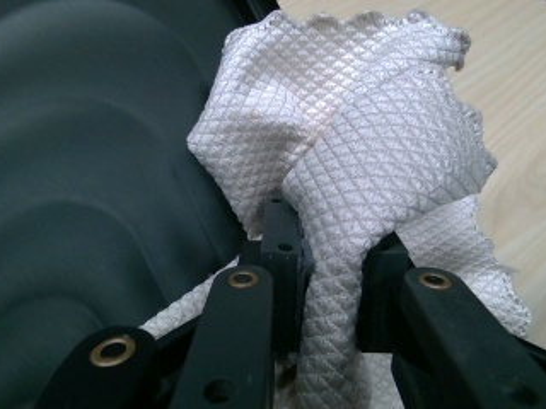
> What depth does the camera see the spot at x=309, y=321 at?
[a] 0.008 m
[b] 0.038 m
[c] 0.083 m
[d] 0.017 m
c
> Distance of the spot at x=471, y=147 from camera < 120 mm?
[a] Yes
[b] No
a
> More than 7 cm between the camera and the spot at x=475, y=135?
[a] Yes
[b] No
a
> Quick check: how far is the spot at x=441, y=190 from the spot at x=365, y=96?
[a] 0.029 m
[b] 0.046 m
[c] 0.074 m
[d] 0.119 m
a
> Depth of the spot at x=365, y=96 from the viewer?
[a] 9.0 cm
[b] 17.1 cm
a
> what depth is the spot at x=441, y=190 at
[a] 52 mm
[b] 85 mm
b
